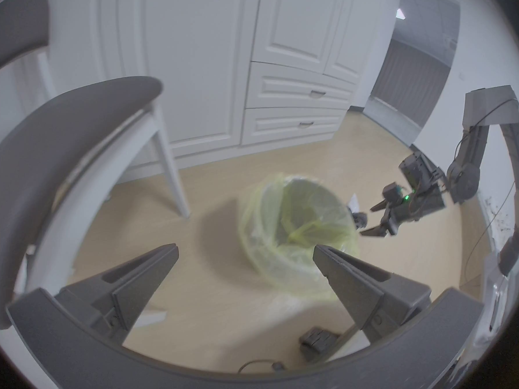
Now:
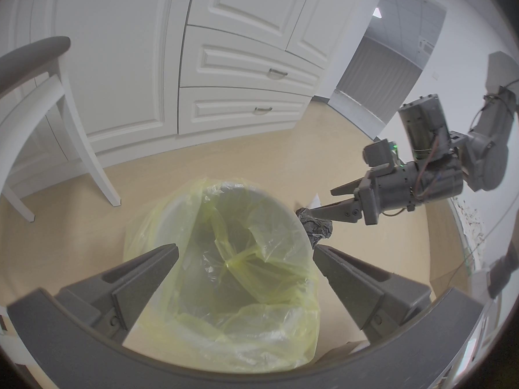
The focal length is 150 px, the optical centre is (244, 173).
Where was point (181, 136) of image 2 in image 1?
[243, 146]
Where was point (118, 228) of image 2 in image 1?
[196, 215]
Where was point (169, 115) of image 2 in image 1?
[236, 129]
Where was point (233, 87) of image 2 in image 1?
[283, 107]
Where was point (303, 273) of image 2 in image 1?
[347, 233]
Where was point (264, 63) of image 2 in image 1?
[307, 86]
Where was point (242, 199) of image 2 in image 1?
[304, 187]
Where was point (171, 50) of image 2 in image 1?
[241, 81]
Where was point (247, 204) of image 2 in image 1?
[307, 191]
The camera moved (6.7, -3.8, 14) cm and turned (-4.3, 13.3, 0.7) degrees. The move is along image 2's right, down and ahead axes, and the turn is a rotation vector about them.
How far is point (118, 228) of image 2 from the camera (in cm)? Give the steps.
Same point in image 1: (196, 215)
Lens distortion: too large to triangulate
Depth ≈ 32.8 cm
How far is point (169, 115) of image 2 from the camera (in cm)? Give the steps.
Same point in image 1: (236, 129)
Lens distortion: too large to triangulate
Depth ≈ 44.7 cm
